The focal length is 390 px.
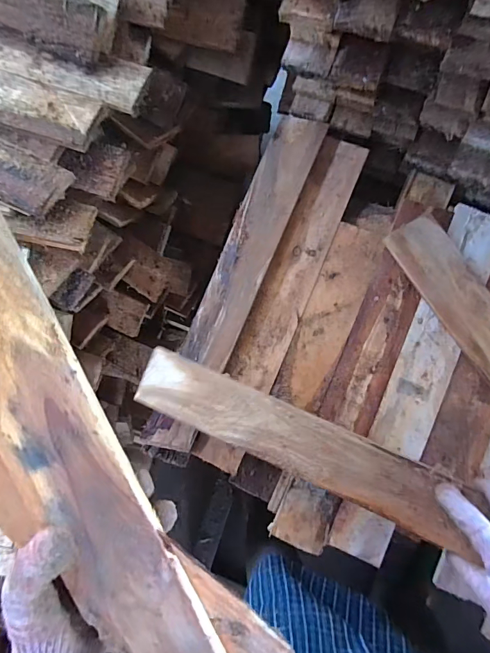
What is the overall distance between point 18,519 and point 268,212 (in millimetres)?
452

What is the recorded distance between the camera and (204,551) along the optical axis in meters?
1.027

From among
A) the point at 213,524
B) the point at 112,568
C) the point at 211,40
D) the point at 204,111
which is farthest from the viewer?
the point at 213,524

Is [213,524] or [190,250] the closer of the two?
[190,250]

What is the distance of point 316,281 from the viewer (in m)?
0.556

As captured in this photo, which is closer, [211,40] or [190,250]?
[211,40]

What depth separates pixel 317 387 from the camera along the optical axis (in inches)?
21.22

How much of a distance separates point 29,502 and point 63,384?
8.5 cm

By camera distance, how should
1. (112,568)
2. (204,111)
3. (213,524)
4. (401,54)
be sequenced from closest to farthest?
(112,568)
(401,54)
(204,111)
(213,524)

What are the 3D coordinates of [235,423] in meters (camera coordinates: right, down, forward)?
(-0.011, 0.118, 0.480)

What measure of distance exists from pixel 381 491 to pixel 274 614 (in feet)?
0.978

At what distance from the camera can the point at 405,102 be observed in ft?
1.660

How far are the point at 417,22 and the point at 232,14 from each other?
0.975 feet

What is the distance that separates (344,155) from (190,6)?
0.315m

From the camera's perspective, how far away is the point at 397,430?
522 mm

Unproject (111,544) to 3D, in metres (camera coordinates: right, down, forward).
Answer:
(-0.091, 0.149, 0.268)

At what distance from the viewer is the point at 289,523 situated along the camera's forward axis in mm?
525

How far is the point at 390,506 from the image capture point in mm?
439

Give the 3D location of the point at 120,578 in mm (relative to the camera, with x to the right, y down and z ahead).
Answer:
(-85, 172, 268)

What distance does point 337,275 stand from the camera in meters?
0.554

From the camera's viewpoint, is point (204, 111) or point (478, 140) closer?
point (478, 140)

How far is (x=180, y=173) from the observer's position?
742mm

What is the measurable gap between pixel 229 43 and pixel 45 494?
0.631 meters
